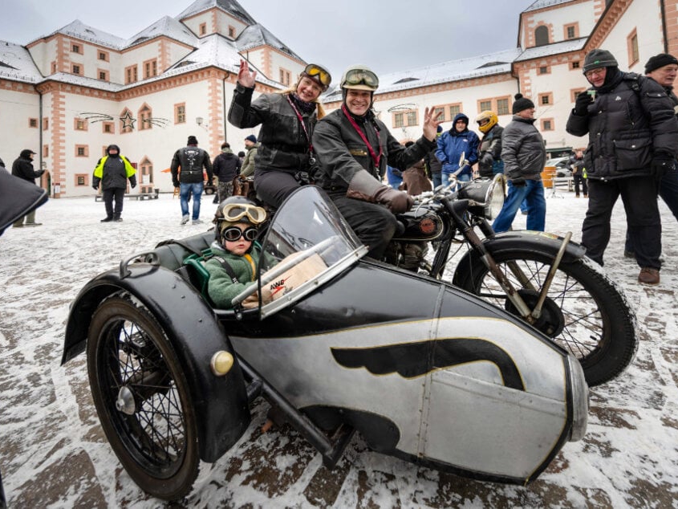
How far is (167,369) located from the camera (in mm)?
1387

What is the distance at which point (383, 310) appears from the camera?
1096 millimetres

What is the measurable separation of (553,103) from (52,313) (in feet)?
115

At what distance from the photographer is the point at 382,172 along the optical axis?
269 cm

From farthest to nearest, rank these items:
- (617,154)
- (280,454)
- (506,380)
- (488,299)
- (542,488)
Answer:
(617,154), (488,299), (280,454), (542,488), (506,380)

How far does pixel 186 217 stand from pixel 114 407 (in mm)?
8277

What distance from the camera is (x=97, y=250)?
589 cm

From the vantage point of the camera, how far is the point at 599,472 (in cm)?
124

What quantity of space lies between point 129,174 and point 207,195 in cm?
1436

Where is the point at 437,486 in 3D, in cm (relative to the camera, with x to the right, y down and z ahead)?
(33, 77, 123)

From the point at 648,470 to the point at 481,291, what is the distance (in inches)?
41.7

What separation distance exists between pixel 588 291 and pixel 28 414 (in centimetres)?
267

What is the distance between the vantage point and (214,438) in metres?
1.08

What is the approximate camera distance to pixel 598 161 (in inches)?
129

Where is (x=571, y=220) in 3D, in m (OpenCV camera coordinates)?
(4.66, -0.68, 7.26)

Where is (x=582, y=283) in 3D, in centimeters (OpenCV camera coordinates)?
(113, 14, 168)

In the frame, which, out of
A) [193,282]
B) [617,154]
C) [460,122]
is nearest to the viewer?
[193,282]

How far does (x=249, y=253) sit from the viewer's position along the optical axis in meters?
1.84

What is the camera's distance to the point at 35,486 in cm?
133

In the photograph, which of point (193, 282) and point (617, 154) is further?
point (617, 154)

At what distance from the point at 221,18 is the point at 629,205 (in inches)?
1846

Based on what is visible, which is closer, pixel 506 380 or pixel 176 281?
pixel 506 380

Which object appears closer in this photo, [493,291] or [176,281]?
[176,281]
